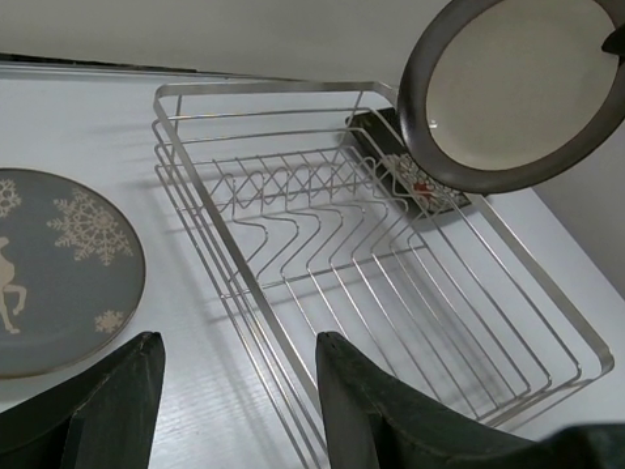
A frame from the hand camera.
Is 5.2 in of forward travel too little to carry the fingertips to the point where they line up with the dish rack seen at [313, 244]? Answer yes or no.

Yes.

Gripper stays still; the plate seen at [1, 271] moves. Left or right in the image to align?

right

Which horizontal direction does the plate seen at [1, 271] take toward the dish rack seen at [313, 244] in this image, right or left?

right

